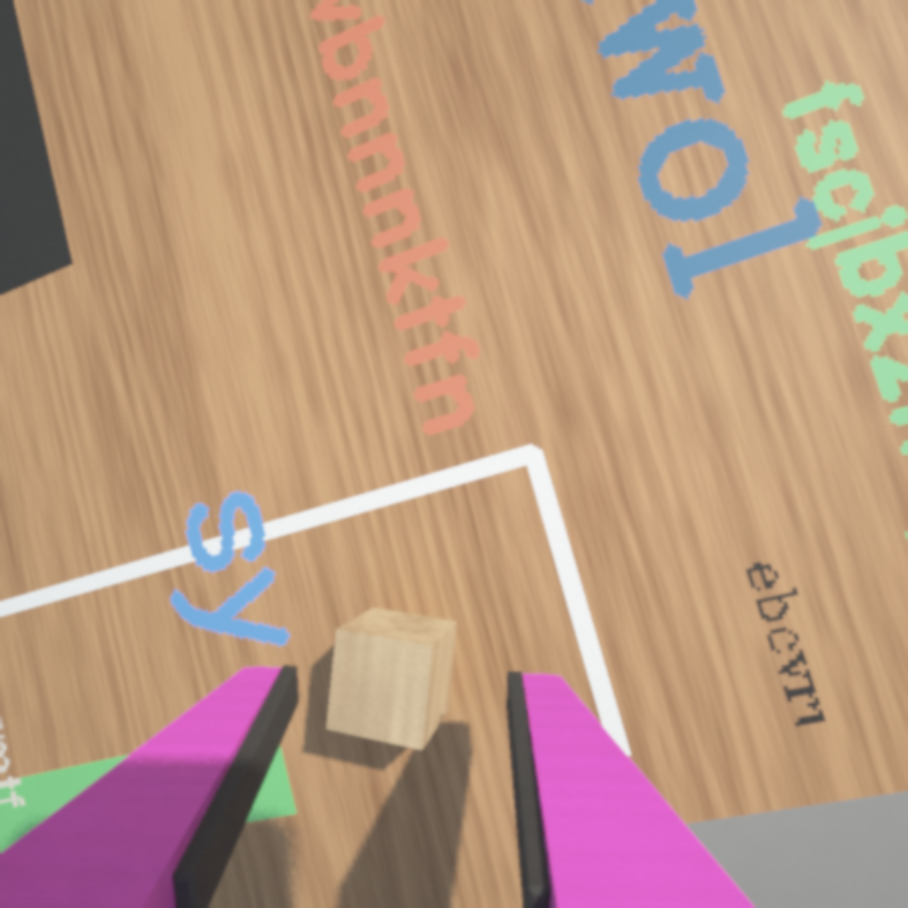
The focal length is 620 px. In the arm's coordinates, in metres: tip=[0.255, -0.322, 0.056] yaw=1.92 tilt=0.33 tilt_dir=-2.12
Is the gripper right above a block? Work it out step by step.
Block: pixel (391, 676)
Going straight down, the gripper lands at: (423, 663)
Offset right in the image ~ -0.005 m
Offset up in the image ~ -0.003 m
Image right, in the arm's axes = (cos(yaw), sin(yaw)) = (cos(1.92), sin(1.92)) = (-0.342, 0.940)
Image up, in the arm's axes = (-sin(yaw), cos(yaw)) = (-0.940, -0.342)
Move = offset right * image right + offset up * image up = -0.005 * (-0.342, 0.940) + (-0.003) * (-0.940, -0.342) = (0.005, -0.004) m
New position = tip + move = (0.255, -0.322) + (0.005, -0.004) = (0.260, -0.326) m
Distance to move = sqrt(0.005**2 + (-0.004)**2) = 0.006 m
Lined up (within 0.02 m)? 0.006 < 0.02, so yes
